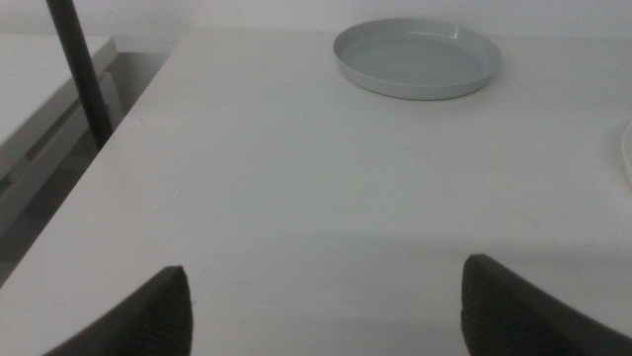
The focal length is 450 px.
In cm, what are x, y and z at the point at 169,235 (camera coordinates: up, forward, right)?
(-3.8, 30.8, -10.4)

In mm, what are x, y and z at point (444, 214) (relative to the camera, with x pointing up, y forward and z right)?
(-24, 322, 89)

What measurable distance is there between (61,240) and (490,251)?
287 mm

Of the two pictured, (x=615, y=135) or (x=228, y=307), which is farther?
(x=615, y=135)

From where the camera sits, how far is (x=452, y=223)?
0.31 metres

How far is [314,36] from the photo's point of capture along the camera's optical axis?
59.6cm

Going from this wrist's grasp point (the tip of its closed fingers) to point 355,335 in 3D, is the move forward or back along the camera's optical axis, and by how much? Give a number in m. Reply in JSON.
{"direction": "forward", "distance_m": 0.127}

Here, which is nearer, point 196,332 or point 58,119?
point 196,332

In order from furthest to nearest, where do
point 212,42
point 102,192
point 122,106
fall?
point 122,106, point 212,42, point 102,192

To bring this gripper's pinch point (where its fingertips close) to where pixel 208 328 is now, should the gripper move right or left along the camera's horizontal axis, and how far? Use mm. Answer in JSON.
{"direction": "left", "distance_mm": 66}

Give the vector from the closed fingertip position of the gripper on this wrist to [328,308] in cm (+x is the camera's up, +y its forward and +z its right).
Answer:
(-4.5, 14.1, 0.1)

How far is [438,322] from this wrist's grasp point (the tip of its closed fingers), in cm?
15.5

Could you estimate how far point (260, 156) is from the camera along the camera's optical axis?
0.38m

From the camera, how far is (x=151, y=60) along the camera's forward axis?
25.20 inches

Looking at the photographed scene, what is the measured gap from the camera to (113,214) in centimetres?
32.6

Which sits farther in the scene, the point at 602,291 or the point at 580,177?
the point at 580,177

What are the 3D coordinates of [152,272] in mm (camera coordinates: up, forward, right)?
(-58, 282, -106)

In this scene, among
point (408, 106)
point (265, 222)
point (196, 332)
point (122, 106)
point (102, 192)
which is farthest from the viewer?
point (122, 106)

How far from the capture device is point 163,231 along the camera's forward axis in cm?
31.1

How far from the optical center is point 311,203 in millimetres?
332

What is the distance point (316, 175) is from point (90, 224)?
6.64 inches

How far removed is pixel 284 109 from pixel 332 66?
0.11 metres

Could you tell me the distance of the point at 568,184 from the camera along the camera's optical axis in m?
0.34

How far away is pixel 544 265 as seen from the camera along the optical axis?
0.28 m

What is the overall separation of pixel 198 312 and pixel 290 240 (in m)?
0.08

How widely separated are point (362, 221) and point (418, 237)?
40 millimetres

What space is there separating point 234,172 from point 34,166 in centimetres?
24.2
